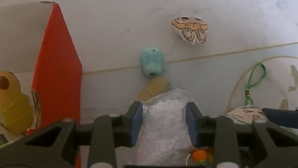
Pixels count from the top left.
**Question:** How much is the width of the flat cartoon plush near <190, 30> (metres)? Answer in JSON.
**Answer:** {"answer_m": 0.044}

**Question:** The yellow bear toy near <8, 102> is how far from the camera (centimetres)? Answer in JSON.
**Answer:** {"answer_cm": 15.8}

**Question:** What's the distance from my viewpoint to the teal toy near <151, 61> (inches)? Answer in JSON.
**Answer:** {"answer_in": 9.8}

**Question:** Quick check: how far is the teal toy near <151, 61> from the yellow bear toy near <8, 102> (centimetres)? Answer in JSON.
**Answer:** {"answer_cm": 16.1}

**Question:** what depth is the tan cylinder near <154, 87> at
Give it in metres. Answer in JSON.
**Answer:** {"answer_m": 0.234}

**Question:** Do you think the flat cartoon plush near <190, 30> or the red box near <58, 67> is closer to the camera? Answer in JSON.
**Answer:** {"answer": "red box"}

